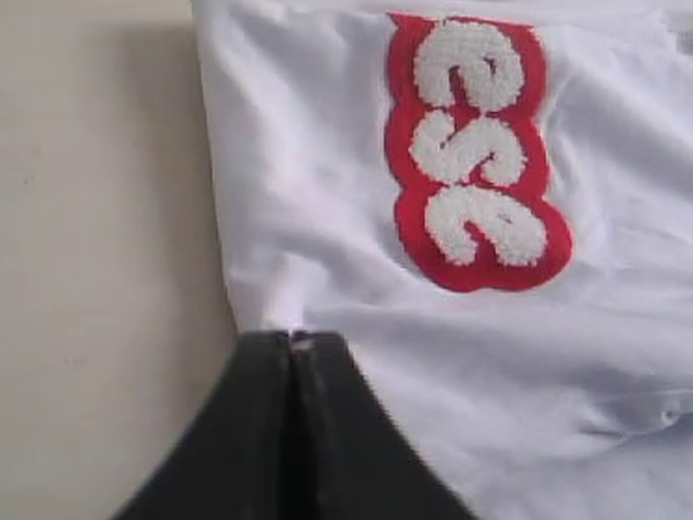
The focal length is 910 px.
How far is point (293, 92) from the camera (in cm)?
37.7
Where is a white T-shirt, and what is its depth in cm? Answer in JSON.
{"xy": [580, 237], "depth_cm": 35.9}
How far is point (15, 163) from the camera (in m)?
0.354
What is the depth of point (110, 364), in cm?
31.4
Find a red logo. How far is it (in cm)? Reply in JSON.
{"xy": [477, 222], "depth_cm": 35.2}
